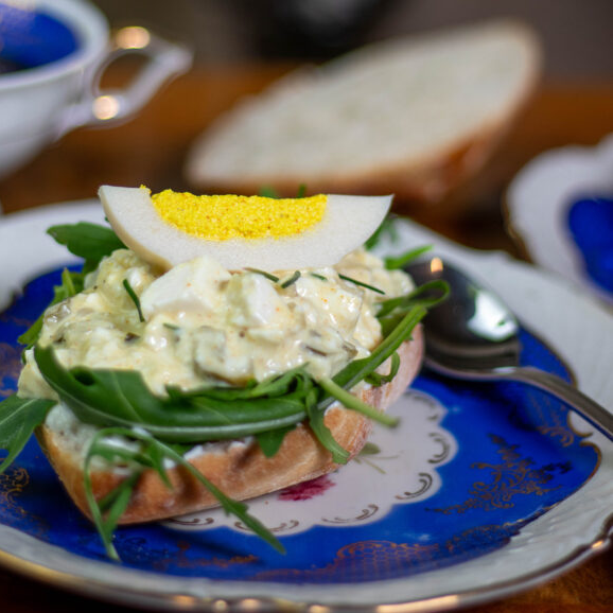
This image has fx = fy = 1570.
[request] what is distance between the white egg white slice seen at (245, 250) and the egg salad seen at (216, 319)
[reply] 1.8 centimeters
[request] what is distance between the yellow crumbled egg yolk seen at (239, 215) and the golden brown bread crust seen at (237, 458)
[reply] 4.9 centimeters
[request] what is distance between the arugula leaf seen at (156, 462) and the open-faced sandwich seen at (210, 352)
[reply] 2.3 centimeters
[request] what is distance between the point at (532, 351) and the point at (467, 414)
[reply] 2.7 centimeters
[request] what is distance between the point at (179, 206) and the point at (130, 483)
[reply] 5.7 centimeters
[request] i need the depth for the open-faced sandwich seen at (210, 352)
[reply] 30.3 centimeters
